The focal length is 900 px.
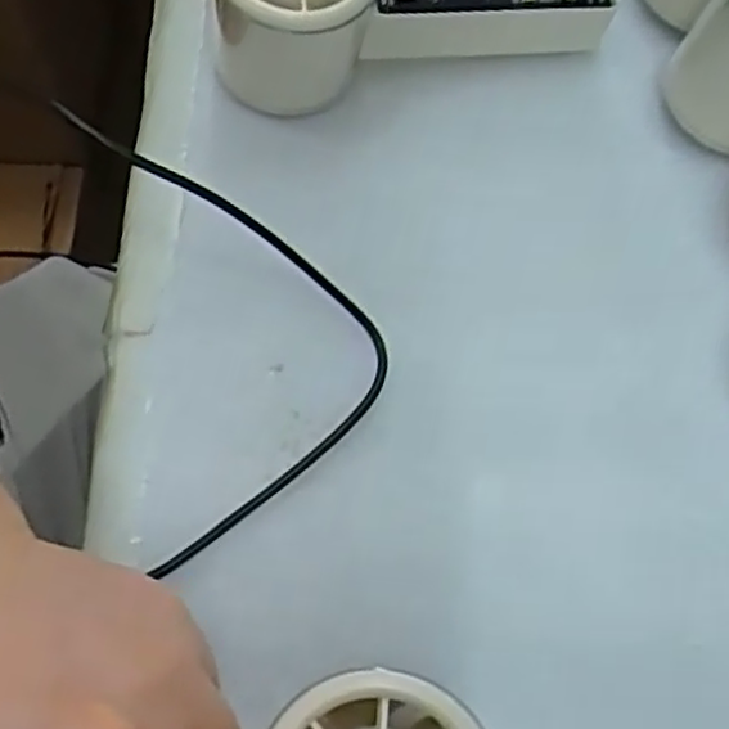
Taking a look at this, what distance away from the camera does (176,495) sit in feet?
0.932

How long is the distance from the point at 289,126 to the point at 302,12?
0.058 meters

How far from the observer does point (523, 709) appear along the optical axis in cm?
27.3

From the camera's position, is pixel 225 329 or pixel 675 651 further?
pixel 225 329

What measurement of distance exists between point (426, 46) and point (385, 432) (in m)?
0.152

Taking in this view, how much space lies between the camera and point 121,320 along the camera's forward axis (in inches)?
12.32

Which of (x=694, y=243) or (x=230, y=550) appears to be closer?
(x=230, y=550)

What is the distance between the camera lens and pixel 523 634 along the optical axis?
0.926ft

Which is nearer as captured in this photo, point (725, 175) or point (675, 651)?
point (675, 651)

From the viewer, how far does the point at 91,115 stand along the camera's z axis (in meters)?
0.685

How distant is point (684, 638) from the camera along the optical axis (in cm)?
27.9

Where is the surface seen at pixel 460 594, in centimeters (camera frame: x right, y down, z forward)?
(3.0, 7.2, 28.6)

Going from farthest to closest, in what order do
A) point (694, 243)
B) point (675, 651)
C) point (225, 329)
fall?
point (694, 243) > point (225, 329) > point (675, 651)

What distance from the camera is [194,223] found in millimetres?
319

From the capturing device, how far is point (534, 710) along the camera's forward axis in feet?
0.897

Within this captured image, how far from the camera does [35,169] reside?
28.56 inches

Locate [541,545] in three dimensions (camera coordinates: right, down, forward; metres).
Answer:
(0.056, 0.057, 0.290)

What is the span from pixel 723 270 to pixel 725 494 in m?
0.086

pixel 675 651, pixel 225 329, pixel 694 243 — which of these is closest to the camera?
pixel 675 651

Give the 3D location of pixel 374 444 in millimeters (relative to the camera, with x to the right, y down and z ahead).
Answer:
(3, 26, 297)

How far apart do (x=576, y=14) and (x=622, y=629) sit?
22.0 centimetres

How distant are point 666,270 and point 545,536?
0.369 feet

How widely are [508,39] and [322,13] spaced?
87 mm
